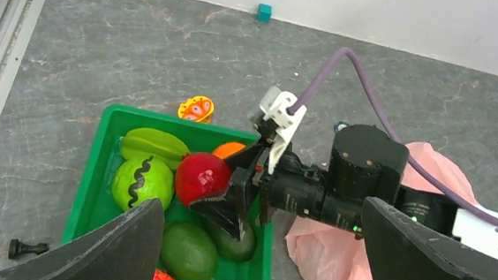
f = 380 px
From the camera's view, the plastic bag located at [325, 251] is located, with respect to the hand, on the right.
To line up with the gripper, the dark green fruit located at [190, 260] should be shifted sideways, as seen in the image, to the right.
